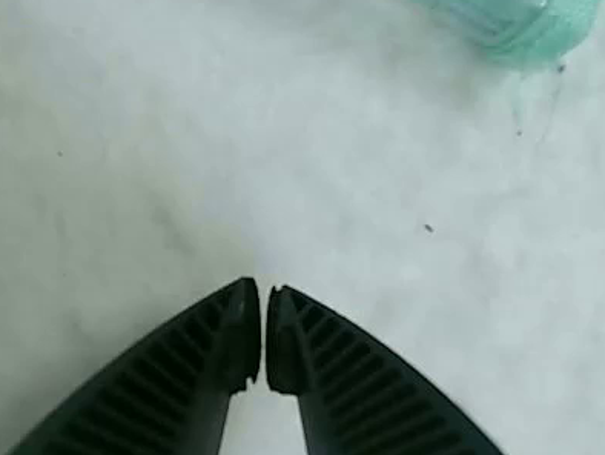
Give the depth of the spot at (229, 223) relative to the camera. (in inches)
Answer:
About 6.6 in.
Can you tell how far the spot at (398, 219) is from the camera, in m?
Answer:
Roughly 0.177 m.
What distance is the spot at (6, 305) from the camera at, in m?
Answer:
0.159 m.
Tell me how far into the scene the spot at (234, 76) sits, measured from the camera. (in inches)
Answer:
Around 6.8 in.
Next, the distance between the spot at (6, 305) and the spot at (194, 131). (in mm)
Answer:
Straight line: 59 mm.
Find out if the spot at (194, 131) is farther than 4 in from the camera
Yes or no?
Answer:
yes
